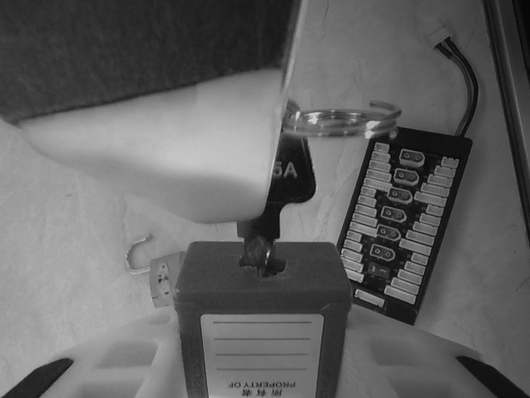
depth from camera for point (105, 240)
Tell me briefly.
Roughly 37.9 centimeters.
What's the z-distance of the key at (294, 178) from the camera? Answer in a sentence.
The depth is 6.5 centimeters.
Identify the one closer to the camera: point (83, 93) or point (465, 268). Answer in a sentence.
Point (83, 93) is nearer the lens.
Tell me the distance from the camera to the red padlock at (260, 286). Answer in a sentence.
I'd estimate 6.7 centimeters.
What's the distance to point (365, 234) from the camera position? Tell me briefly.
Around 23.9 centimeters.
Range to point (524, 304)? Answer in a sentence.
Its depth is about 20.8 centimeters.
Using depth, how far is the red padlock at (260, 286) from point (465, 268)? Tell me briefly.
roughly 21.4 centimeters
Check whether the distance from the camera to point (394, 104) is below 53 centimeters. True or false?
true
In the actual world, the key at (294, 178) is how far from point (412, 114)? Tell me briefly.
Roughly 22.9 centimeters in a straight line.
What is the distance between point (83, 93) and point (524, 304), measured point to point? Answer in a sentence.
They're about 26.8 centimeters apart.
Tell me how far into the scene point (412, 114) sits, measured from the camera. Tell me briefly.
Roughly 25.3 centimeters.
